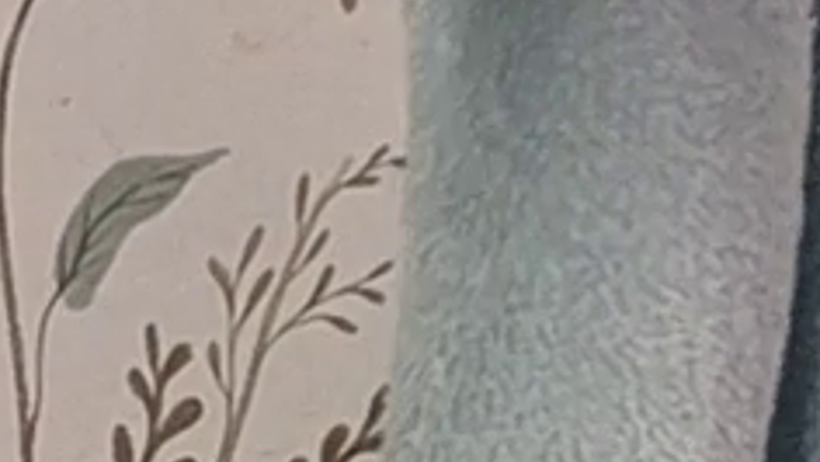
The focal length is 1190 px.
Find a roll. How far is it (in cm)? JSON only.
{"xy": [609, 251], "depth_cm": 10.6}
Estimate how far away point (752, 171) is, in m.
0.111
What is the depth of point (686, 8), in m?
0.113
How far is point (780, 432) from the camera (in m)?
0.129
